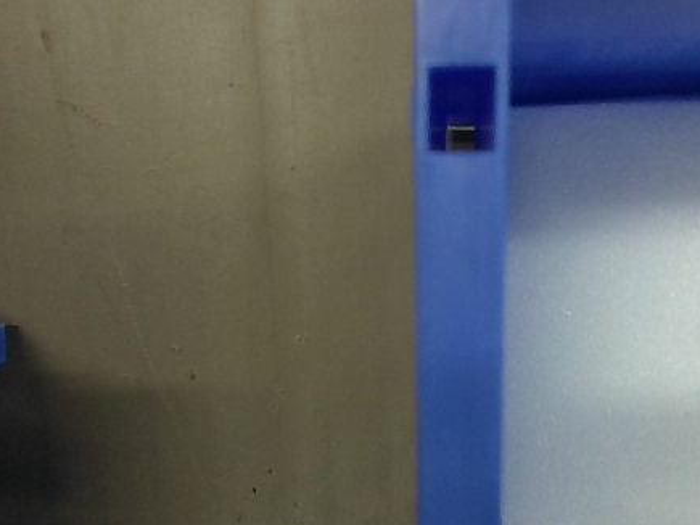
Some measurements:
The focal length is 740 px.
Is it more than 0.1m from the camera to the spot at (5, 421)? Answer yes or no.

Yes.

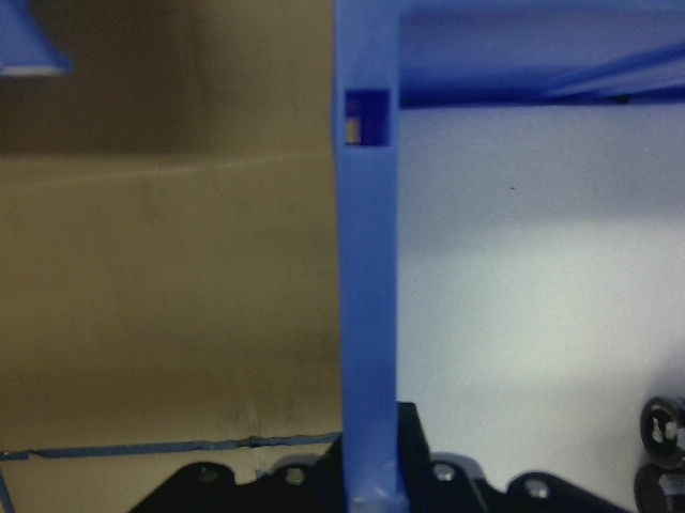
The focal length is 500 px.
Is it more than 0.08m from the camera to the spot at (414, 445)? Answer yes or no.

Yes.

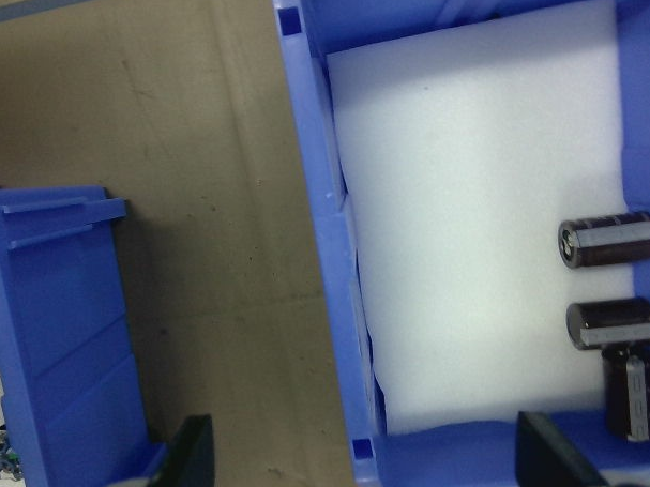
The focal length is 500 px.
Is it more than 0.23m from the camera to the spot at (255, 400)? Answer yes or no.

Yes.

